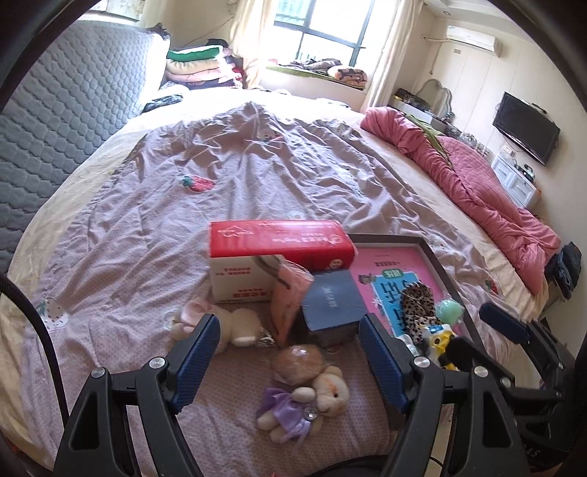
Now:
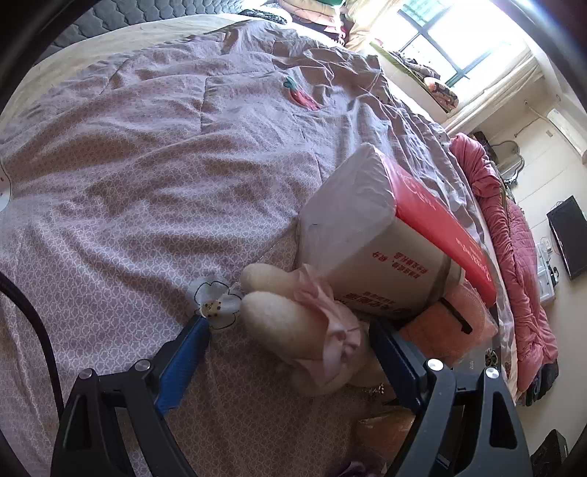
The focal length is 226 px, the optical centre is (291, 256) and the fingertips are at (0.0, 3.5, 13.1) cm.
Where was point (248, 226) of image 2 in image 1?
[183, 284]
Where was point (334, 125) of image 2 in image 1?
[226, 192]
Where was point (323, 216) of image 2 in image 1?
[209, 264]
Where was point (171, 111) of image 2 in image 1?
[129, 243]
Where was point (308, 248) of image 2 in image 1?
[211, 282]
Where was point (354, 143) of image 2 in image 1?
[241, 199]
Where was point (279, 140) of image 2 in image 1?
[188, 231]
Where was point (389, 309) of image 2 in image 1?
[266, 294]
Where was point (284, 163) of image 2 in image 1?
[191, 245]
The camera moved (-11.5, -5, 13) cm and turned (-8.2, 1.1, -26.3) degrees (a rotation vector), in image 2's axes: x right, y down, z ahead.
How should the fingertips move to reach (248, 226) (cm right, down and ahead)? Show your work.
Same point in image 1: (183, 284)
Lens distortion: too large to triangulate
Estimated depth ≈ 13.8 cm
Right of the camera = (x - centre x) · depth / focal length = (248 - 291) · 13.8 / 226 = -2.6 cm
Down from the camera = (y - centre y) · depth / focal length = (226 - 256) · 13.8 / 226 = -1.8 cm
From the fingertips = (right, down, depth) - fingertips = (-2.6, -1.8, 13.8) - (0.0, 3.5, 13.1) = (-2.6, -5.3, 0.7) cm
If I closed now, would that point be between the fingertips? no
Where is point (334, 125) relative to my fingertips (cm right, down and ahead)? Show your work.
Same point in image 1: (226, 192)
Lens distortion: too large to triangulate
Estimated depth ≈ 26.6 cm
Right of the camera ≈ 5.9 cm
Down from the camera ≈ -17.8 cm
From the fingertips = (right, down, depth) - fingertips = (5.9, -17.8, 26.6) - (0.0, 3.5, 13.1) = (5.9, -21.3, 13.5) cm
If I closed now, would that point be between the fingertips? no
